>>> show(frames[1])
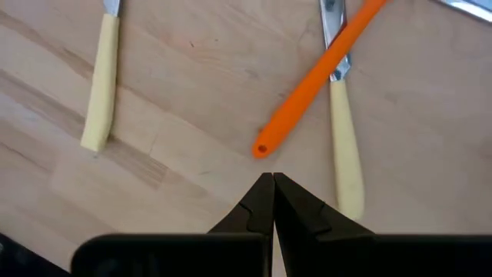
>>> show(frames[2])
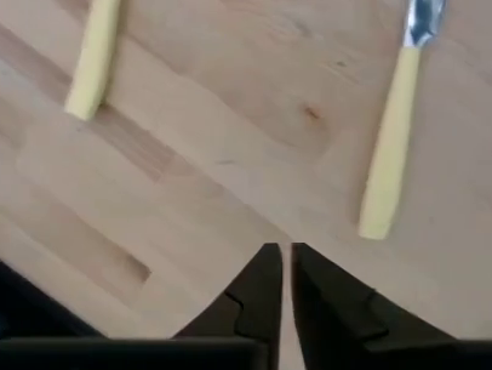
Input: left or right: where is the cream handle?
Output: right
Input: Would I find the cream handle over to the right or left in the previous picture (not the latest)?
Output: left
